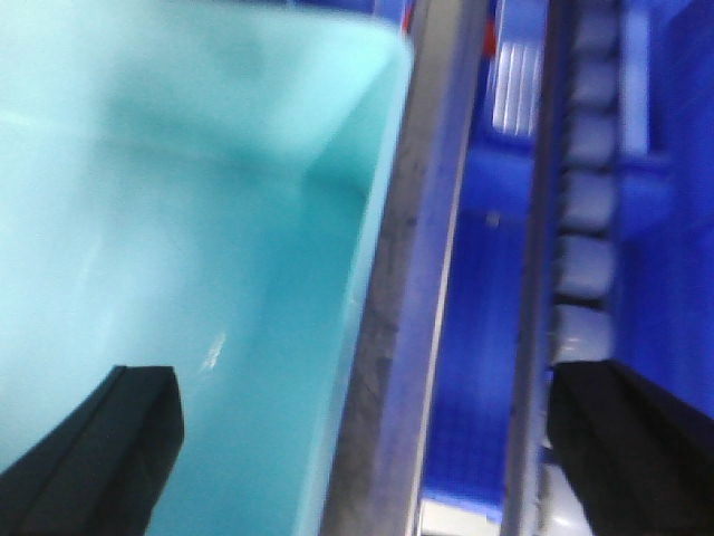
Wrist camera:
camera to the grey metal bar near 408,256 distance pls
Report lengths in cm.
25.0 cm, roughly.
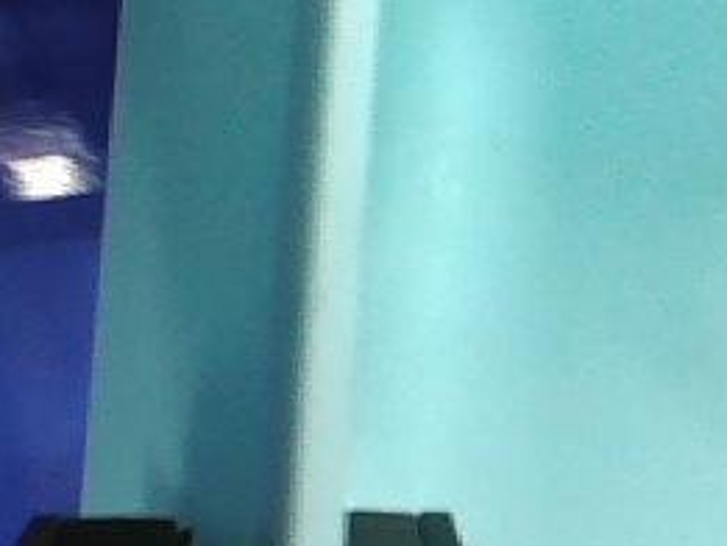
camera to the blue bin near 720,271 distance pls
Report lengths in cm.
22.8 cm, roughly.
